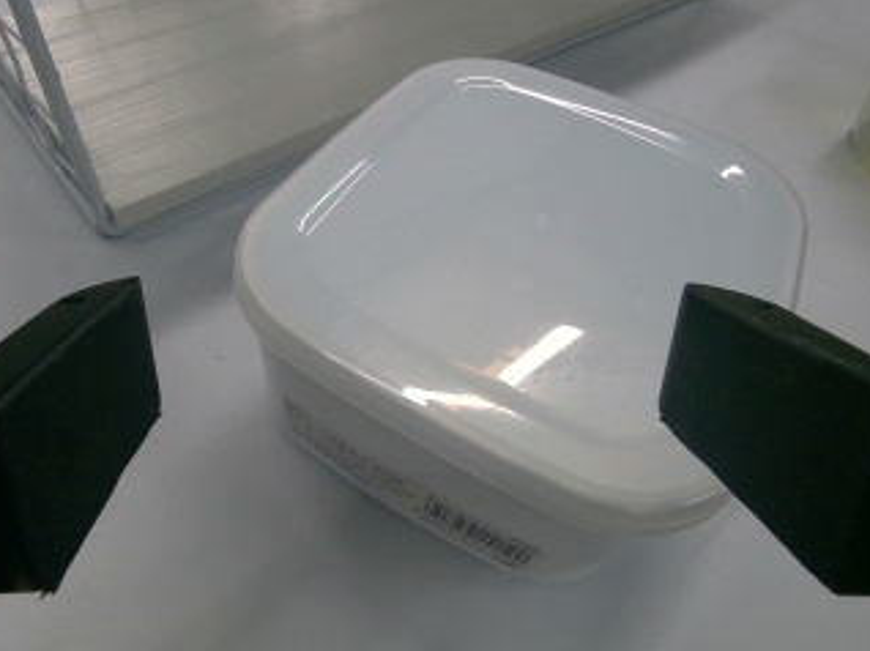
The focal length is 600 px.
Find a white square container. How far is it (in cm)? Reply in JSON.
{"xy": [419, 384], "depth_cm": 11.3}
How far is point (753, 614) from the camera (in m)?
0.15
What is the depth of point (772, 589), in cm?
15.5
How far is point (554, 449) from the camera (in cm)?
10.7
